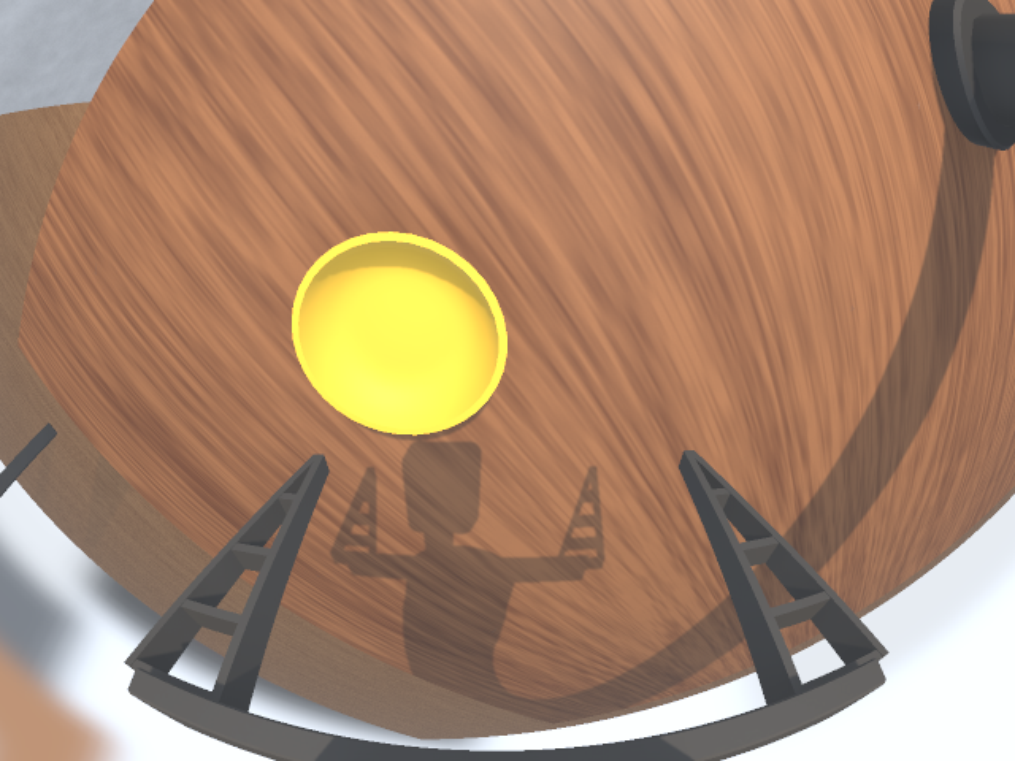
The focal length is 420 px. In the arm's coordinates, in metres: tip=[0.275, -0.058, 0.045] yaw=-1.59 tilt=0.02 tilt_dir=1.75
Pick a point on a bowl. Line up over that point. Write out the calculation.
Bowl: pixel (398, 333)
Going straight down, the gripper lands at: (506, 350)
Offset right in the image ≈ -0.042 m
Offset up in the image ≈ 0.010 m
Image right, in the arm's axes = (cos(yaw), sin(yaw)) = (cos(-1.59), sin(-1.59)) = (-0.019, -1.000)
Image up, in the arm's axes = (-sin(yaw), cos(yaw)) = (1.000, -0.019)
Move = offset right * image right + offset up * image up = -0.042 * (-0.019, -1.000) + 0.010 * (1.000, -0.019) = (0.011, 0.042) m
Goal = tip + move = (0.275, -0.058) + (0.011, 0.042) = (0.286, -0.016) m
Distance to move = sqrt(0.011^2 + 0.042^2) = 0.043 m
Lined up already (within 0.02 m)? 0.043 >= 0.02, so no
